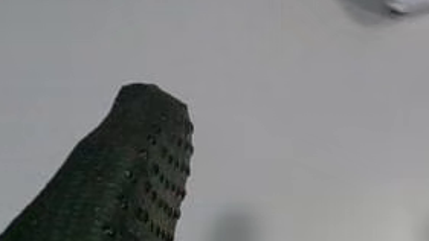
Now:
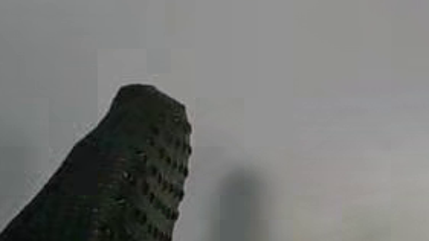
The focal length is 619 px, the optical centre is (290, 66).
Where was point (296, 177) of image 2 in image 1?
out of view
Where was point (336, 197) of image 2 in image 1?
out of view
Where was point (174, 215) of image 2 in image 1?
on the gripper
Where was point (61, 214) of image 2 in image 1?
on the gripper
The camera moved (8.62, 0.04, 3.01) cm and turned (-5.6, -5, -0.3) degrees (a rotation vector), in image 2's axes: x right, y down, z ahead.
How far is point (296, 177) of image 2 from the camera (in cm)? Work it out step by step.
Match in image 1: out of view, so can't triangulate
Estimated depth ~ 16.2 cm
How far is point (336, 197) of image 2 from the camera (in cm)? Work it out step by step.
Match in image 1: out of view, so can't triangulate
Estimated depth ~ 15.9 cm
